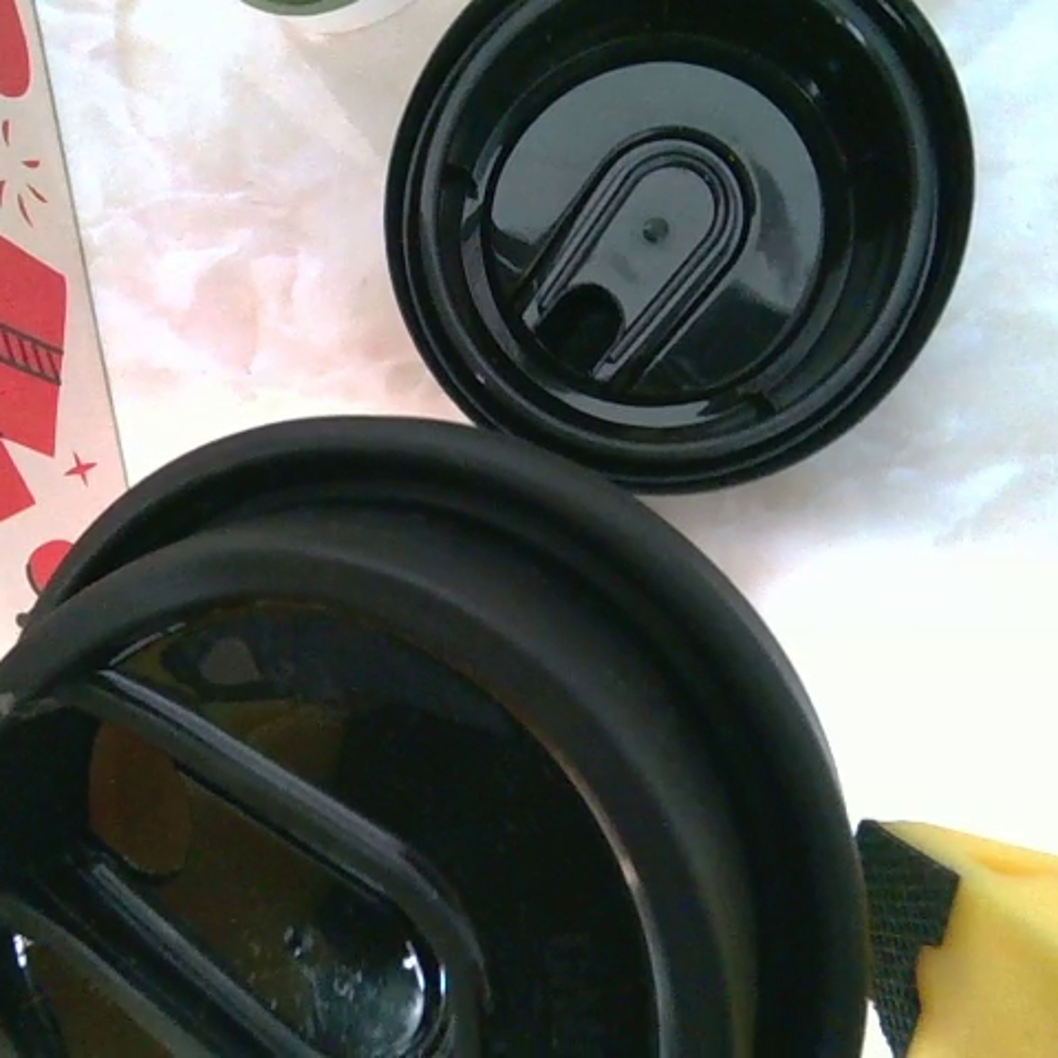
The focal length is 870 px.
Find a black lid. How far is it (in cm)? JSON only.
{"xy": [679, 219], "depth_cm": 15.2}
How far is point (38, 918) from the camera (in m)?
0.08
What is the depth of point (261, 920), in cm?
7.6
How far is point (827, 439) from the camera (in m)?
0.14
